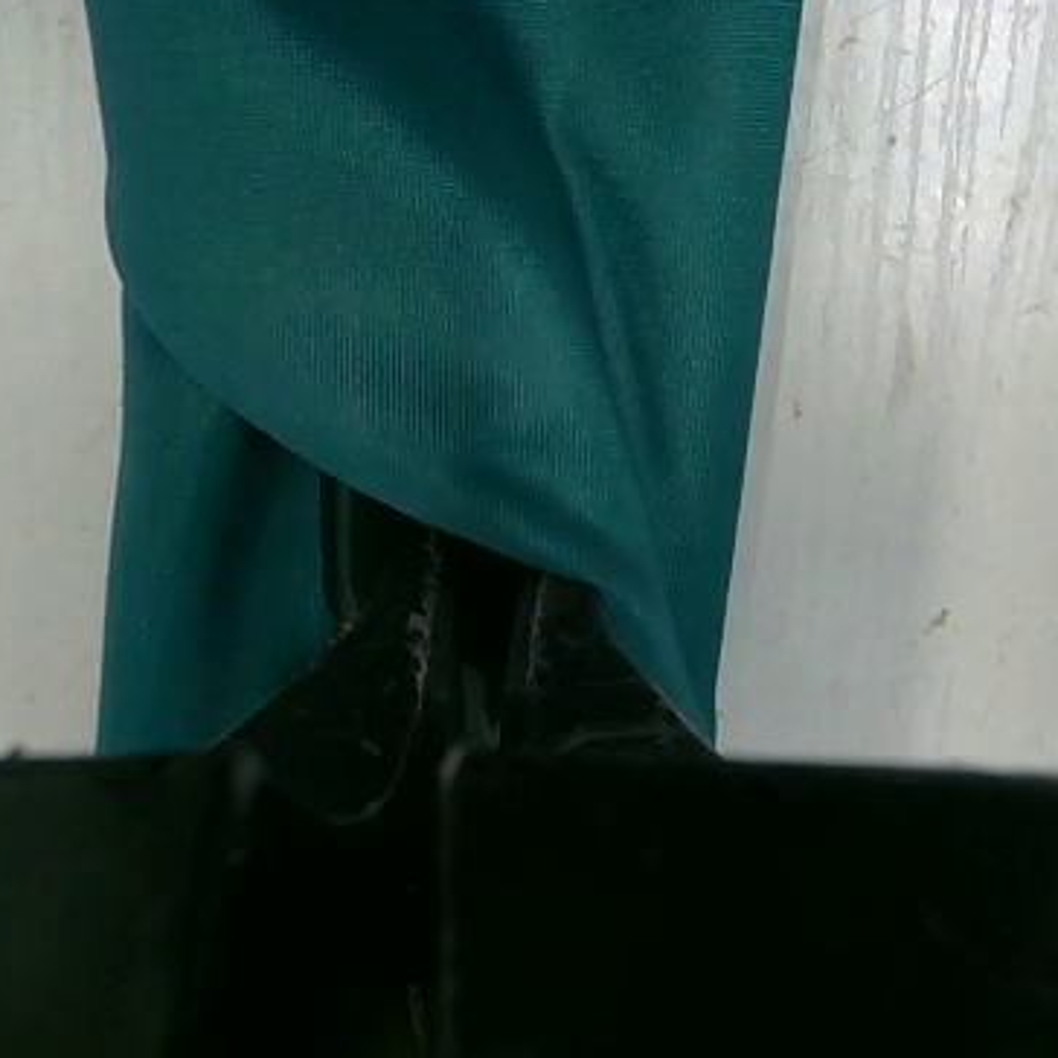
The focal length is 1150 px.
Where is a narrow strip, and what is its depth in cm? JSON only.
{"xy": [428, 170], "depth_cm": 13.0}
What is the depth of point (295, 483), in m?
0.15
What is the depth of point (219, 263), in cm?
13.1
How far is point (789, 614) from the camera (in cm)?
16.4
